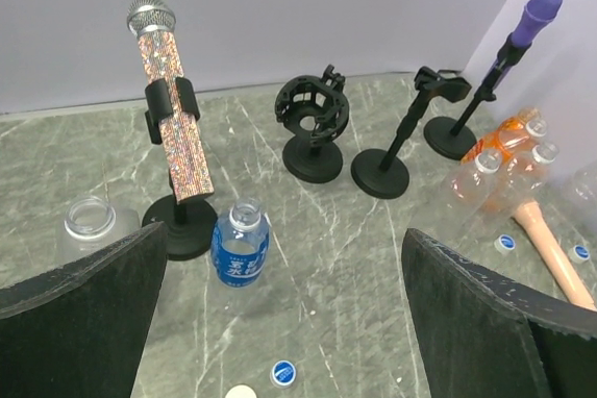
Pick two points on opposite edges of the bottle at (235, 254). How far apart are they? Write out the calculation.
Real size ~ 5.9 cm
Endpoints: (211, 251), (264, 259)
Size in pixels = sqrt((264 - 211)**2 + (259 - 251)**2) = 54 px
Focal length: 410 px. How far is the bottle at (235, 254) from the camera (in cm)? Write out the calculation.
Distance = focal length * real size / size in pixels = 410 * 5.9 / 54 = 44.8 cm
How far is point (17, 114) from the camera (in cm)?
67.2
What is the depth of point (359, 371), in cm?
53.4
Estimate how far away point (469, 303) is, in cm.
8.8
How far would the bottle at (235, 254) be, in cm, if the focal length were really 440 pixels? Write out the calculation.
Distance = focal length * real size / size in pixels = 440 * 5.9 / 54 = 48.1 cm
